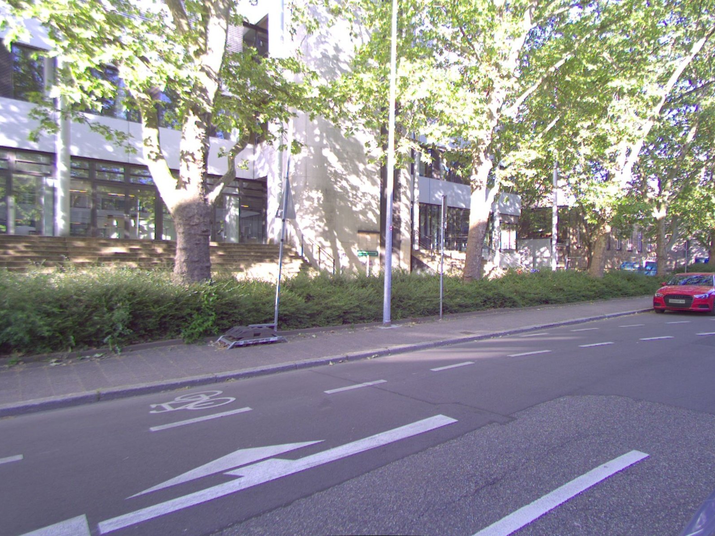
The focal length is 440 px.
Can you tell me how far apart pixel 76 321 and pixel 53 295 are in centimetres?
54

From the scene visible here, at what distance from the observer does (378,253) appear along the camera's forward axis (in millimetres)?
21013

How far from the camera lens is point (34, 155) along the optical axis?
2106cm

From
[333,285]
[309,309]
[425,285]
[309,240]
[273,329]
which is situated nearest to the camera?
[273,329]

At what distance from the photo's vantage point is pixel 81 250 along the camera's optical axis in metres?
13.7

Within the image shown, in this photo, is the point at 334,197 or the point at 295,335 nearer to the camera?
the point at 295,335

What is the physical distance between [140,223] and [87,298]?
16946mm

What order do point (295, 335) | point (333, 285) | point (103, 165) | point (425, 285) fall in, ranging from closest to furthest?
1. point (295, 335)
2. point (333, 285)
3. point (425, 285)
4. point (103, 165)

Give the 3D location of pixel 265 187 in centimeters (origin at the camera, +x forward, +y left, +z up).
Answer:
(2295, 472, 395)

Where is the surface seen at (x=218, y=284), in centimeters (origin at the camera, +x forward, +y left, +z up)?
(905, 278, -32)

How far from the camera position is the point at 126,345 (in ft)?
24.1

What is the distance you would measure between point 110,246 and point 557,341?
43.7 ft

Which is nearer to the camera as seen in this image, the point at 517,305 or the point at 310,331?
the point at 310,331

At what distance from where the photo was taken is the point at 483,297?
1313cm

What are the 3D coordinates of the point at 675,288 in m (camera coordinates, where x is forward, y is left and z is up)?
(14.70, -10.87, -0.68)

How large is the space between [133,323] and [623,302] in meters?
17.1

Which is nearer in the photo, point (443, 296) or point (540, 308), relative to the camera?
point (443, 296)

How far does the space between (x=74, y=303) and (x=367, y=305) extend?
231 inches

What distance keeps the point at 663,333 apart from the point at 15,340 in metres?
12.2

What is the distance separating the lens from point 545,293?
15273 mm

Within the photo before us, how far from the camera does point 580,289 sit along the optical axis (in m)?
17.1

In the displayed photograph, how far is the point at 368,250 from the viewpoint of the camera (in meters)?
20.6

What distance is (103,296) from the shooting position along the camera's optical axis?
23.8 feet
